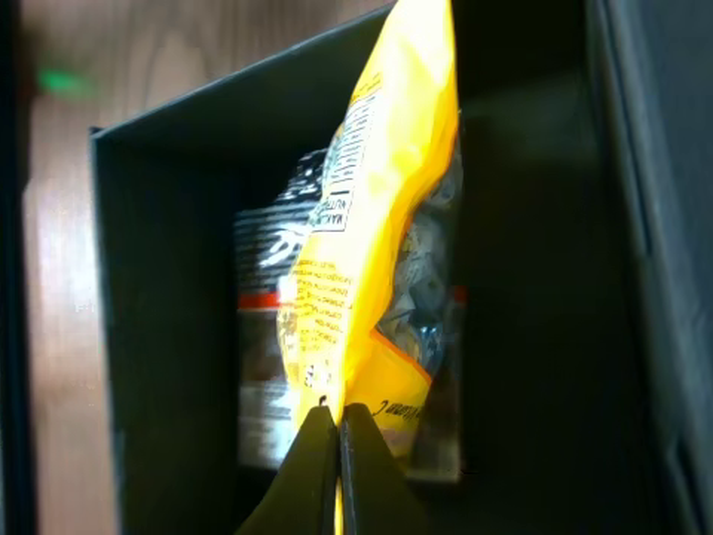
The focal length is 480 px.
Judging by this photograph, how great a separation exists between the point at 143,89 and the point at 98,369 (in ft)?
0.586

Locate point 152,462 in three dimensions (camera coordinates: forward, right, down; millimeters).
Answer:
(187, -81, 78)

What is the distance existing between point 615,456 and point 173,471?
0.556 ft

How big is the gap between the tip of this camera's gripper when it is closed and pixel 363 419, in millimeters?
13

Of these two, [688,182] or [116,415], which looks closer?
[688,182]

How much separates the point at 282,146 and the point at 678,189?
0.503ft

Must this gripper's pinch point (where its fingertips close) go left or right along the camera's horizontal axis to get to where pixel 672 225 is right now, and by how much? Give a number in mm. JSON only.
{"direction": "right", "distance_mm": 69}

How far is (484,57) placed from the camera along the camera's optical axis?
166 mm

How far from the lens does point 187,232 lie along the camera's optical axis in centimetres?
21.9

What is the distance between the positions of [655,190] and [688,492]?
63 millimetres

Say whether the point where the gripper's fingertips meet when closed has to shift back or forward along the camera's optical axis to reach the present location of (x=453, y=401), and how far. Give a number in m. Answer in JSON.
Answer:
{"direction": "forward", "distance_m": 0.085}

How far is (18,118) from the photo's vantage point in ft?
1.149

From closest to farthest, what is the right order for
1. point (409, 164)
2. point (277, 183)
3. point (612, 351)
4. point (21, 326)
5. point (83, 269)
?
point (409, 164)
point (612, 351)
point (277, 183)
point (83, 269)
point (21, 326)

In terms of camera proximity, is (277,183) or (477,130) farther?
(277,183)

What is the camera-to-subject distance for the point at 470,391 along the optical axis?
19.5 centimetres

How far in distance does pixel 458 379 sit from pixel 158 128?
0.148 metres

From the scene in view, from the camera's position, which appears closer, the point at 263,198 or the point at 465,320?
the point at 465,320

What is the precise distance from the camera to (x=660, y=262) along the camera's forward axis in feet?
0.331

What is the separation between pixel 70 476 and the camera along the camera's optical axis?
1.014ft

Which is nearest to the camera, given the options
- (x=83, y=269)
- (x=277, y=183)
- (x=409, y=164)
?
(x=409, y=164)

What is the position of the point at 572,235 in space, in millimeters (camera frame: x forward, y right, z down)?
(181, 79, -12)

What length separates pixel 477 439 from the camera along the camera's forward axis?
0.193 meters

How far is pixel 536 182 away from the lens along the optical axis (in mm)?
187

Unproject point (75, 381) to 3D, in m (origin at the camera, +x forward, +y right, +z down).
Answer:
(0.310, -0.188, 0.076)

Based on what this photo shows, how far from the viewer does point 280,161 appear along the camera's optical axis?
22.8cm

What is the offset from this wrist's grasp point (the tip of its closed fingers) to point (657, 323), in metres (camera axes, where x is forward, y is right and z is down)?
(0.017, 0.073, -0.022)

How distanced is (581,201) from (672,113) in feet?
0.266
